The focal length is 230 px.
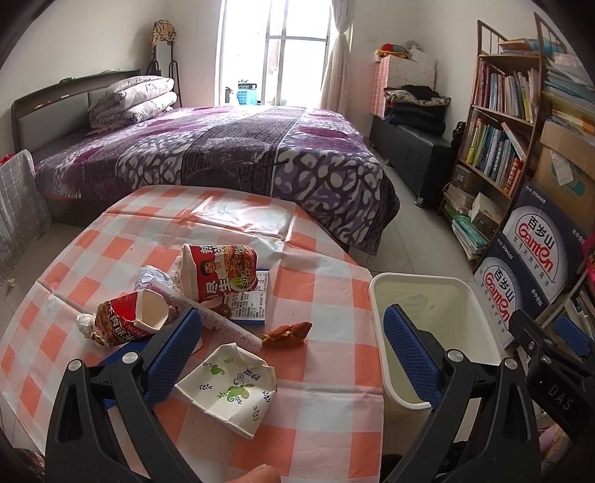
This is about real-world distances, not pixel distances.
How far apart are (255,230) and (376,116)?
2.213 m

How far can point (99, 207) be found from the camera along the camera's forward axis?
0.668 metres

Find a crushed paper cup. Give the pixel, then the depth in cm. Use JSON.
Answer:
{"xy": [228, 388], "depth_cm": 18.1}

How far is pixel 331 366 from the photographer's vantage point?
9.17 inches

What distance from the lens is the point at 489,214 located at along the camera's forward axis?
682mm

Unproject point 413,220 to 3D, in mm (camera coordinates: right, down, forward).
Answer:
(621, -133, 1058)

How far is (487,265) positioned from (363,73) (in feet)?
7.201

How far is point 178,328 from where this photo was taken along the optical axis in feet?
0.275

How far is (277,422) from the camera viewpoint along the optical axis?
7.04 inches

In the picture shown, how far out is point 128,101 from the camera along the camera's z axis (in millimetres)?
1073

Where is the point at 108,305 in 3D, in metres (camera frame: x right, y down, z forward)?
(-0.195, 0.062, 0.177)

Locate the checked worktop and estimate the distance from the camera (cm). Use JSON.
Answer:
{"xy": [327, 409], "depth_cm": 19.2}

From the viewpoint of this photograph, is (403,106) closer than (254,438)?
No

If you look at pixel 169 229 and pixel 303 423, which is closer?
pixel 303 423

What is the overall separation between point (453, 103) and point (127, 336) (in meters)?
2.087

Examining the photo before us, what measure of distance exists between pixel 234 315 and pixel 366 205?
1.345 feet

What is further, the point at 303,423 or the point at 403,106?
the point at 403,106

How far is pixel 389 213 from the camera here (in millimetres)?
602

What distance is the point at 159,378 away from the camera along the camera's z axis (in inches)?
2.41
